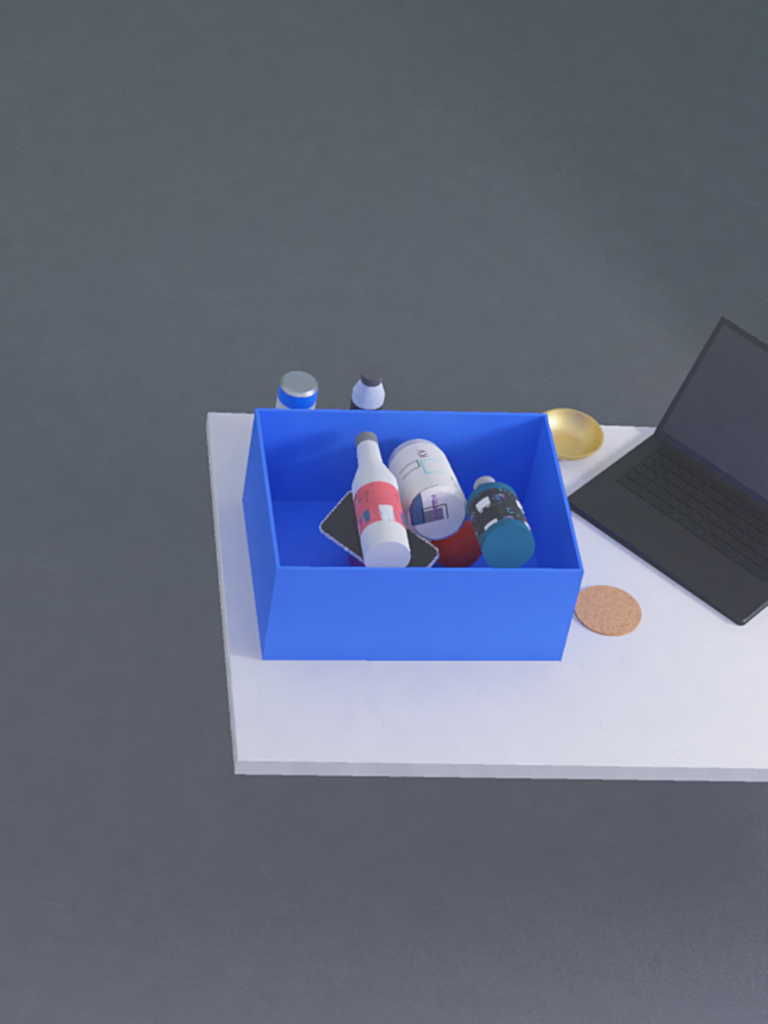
Q: is the bottle at (378,508) further away than 20 ft from cam
Format: JSON
A: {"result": false}
Q: How far off is the jar at (428,490) from whoever took this picture (feet)? A rough figure will do. Format: JSON
A: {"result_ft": 13}
Q: How far away does the coaster at (607,610) sit from the point where this was shot (feet)? A rough figure will do. Format: JSON
A: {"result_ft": 13}
